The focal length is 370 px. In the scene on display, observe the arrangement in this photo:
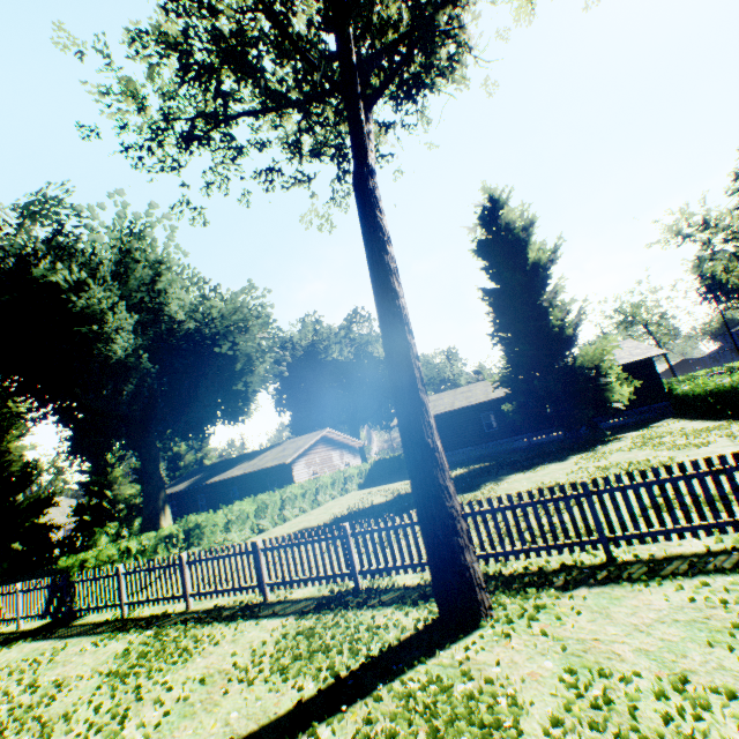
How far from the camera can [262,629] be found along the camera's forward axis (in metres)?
7.25

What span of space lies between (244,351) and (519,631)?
2398 centimetres

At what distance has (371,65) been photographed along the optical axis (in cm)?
1007

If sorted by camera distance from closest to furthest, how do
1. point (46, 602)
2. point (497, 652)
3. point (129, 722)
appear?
point (497, 652)
point (129, 722)
point (46, 602)

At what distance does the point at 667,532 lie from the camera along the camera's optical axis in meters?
6.28

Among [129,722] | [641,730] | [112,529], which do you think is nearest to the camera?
[641,730]

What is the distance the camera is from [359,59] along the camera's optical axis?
10.2 m

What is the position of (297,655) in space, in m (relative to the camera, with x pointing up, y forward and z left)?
(-4.53, 5.86, 1.15)

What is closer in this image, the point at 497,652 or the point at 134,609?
the point at 497,652

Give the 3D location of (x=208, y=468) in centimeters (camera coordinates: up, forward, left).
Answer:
(-1110, 4156, 1812)

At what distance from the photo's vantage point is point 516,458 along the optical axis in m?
24.6

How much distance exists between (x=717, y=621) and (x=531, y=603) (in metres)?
2.21

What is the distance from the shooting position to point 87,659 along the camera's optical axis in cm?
797

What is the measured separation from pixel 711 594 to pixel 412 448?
4280mm

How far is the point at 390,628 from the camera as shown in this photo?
237 inches

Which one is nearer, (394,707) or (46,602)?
(394,707)

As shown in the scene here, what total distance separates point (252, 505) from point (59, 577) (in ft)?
27.8

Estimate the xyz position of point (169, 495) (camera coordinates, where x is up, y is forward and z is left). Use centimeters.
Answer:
(-1346, 3934, 2133)

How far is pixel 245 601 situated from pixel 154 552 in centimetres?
705

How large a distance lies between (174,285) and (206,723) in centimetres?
2769

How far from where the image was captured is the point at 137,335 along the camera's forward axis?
2492cm

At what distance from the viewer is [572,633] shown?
15.5 ft

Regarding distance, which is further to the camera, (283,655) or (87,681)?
(87,681)
